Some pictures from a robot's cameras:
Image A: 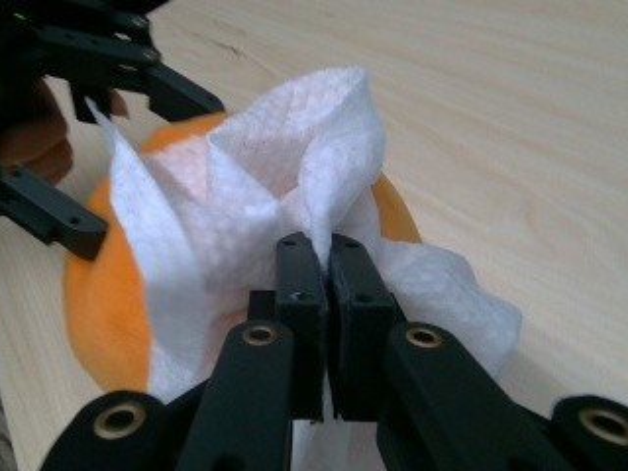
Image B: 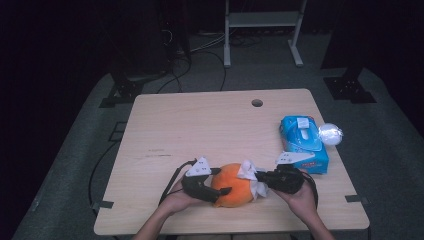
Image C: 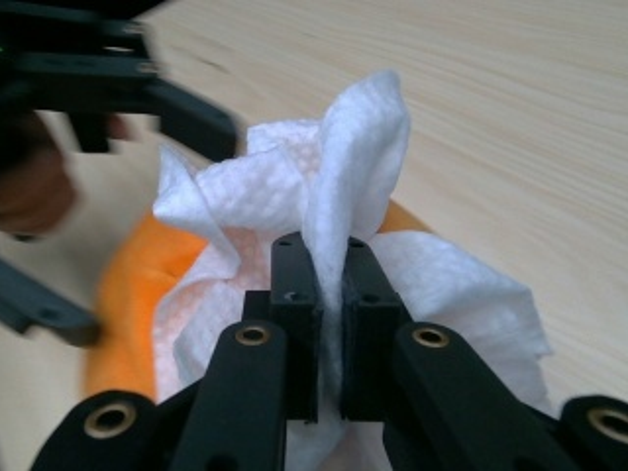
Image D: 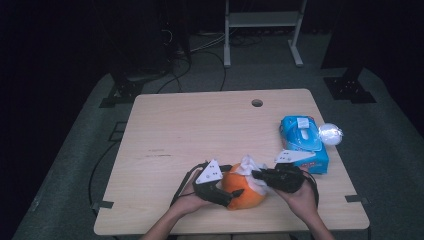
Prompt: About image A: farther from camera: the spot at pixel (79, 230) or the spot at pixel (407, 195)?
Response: spot at pixel (407, 195)

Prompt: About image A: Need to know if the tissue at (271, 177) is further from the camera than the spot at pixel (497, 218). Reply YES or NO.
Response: NO

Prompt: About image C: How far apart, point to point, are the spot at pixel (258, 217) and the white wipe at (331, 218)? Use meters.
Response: 0.020

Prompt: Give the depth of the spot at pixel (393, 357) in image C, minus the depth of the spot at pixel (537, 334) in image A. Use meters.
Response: -0.100

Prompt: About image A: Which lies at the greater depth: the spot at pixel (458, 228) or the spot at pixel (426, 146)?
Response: spot at pixel (426, 146)

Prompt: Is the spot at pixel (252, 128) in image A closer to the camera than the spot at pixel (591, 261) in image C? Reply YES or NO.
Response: YES

